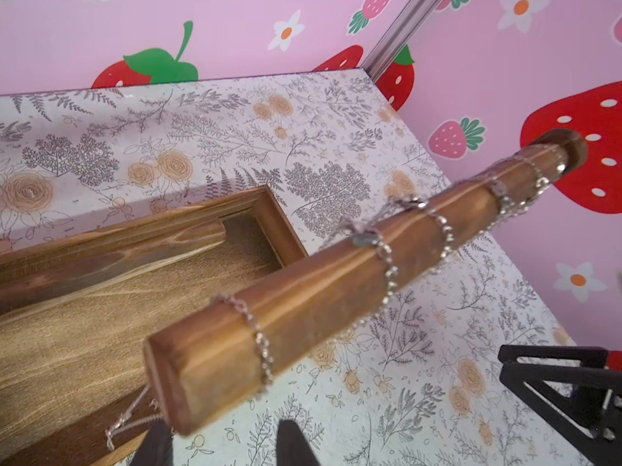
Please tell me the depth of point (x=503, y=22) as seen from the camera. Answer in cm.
approximately 63.1 centimetres
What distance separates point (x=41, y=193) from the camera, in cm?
approximately 28.5 centimetres
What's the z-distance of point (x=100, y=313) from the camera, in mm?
approximately 270 millimetres
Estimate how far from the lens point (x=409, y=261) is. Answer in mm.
approximately 103 millimetres
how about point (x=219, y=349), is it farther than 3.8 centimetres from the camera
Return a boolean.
true
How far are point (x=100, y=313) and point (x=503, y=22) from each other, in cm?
approximately 68.4 centimetres
